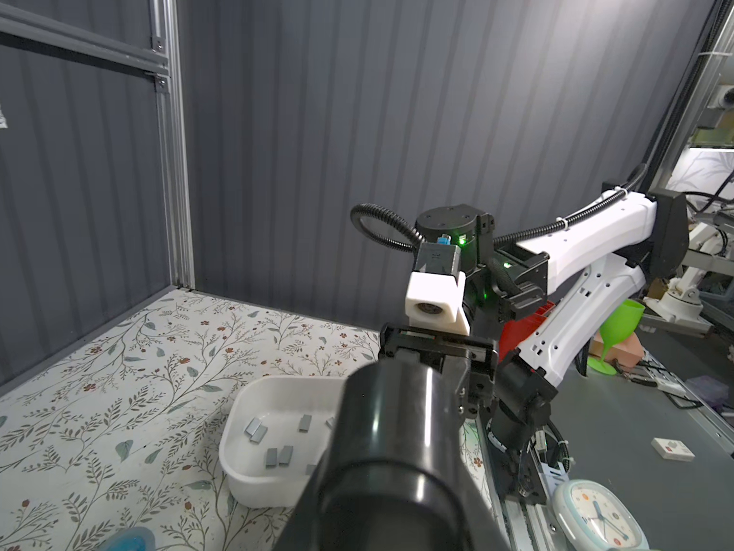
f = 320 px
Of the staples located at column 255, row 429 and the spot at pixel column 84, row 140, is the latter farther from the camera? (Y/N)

Y.

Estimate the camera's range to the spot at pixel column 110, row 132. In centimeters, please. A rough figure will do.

62 cm.

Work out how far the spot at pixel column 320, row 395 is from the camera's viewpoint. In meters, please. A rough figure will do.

0.52 m.

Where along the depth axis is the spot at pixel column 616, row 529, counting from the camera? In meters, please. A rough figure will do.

0.39 m.

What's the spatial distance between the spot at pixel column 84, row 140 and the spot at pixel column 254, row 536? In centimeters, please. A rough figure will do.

64 cm.

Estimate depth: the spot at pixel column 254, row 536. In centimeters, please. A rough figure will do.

37 cm.

